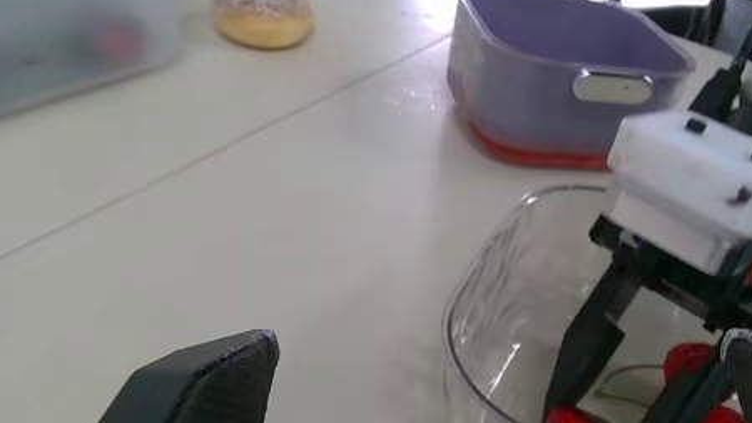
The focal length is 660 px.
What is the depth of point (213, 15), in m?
0.509
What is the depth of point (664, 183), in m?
0.167
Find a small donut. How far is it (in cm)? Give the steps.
Location: (261, 10)
Edges: (214, 11), (311, 11)
Span in pixels = 311 - 214 = 97 px
Actual span ≈ 7.5 cm
Distance = focal length × actual span / span in pixels = 660 × 7.5 / 97 = 51.0 cm
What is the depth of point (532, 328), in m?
0.303
